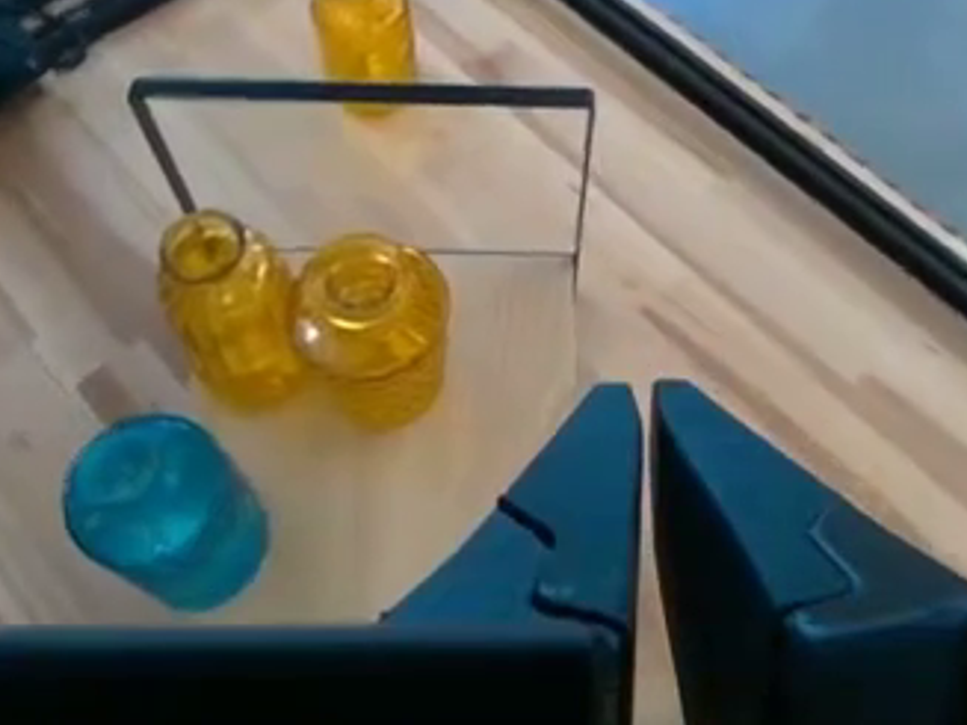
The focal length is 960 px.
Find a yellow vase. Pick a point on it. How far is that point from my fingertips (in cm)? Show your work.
Where the fingertips would meet: pixel (642, 421), depth: about 10.9 cm
Yellow vase: pixel (371, 285), depth: about 40.8 cm
Forward = object depth - fingertip depth = 40.8 - 10.9 = 29.9 cm
Right of the fingertips: about -8.6 cm
Down from the fingertips: about -0.7 cm
Distance = sqrt(forward^2 + right^2 + down^2) = sqrt(29.9^2 + (-8.6)^2 + (-0.7)^2) = 31.1 cm
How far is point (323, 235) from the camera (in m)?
0.588
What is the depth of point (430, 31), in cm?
67.7
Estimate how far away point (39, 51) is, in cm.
62.9
